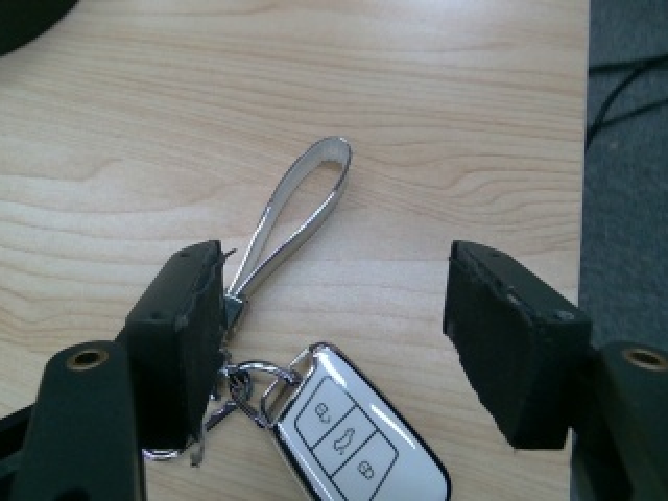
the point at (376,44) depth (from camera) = 21.2 cm
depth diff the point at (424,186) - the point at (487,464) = 2.9 cm
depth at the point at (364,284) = 18.0 cm
